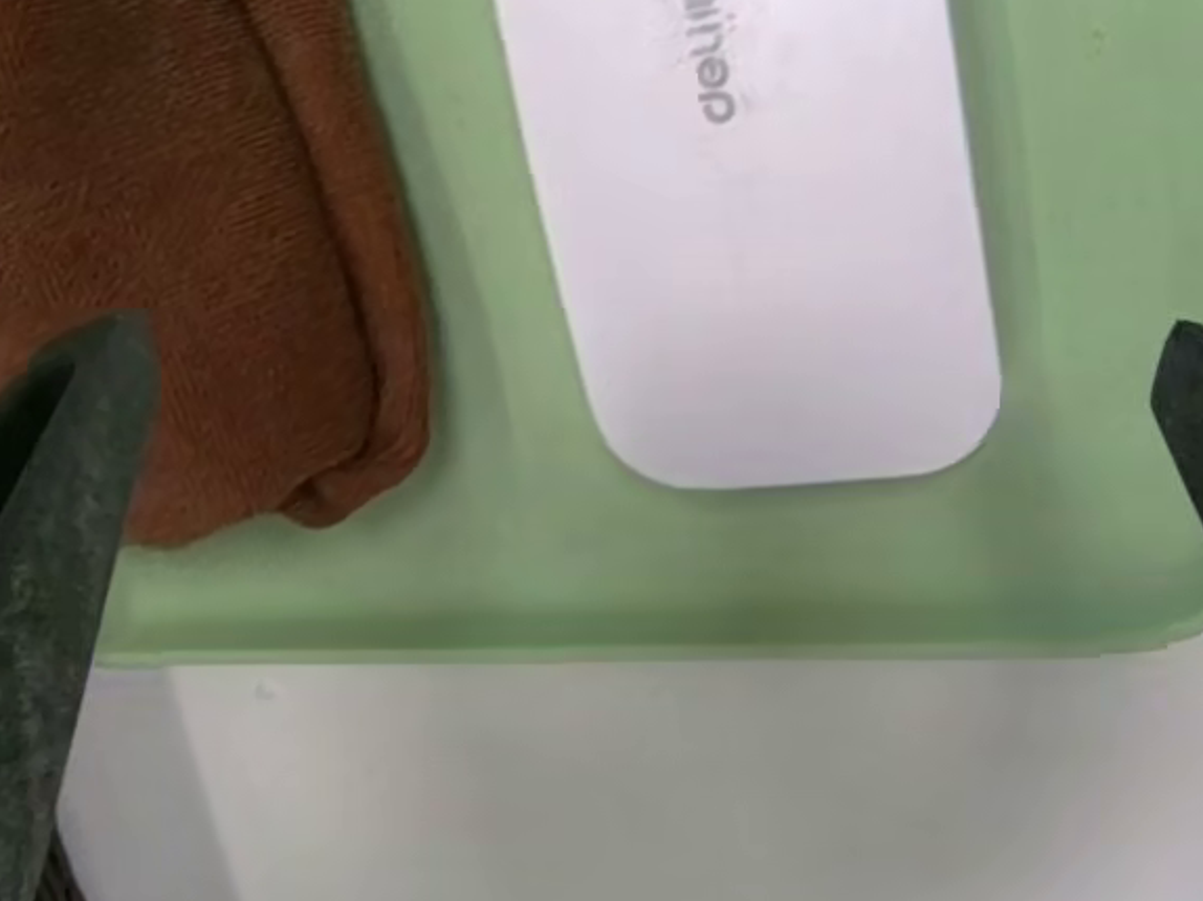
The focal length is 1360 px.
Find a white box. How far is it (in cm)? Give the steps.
Location: (751, 162)
Opposite edges: (512, 81), (948, 20)
Size in the image = √((948 - 512)² + (81 - 20)²) = 440 px
Actual size ≈ 5.8 cm
Depth = focal length × actual size / size in the image = 1360 × 5.8 / 440 = 17.9 cm
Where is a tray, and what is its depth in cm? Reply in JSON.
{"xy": [1109, 558], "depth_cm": 20.6}
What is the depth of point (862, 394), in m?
0.185
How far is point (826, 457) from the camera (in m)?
0.191
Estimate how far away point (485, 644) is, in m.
0.254
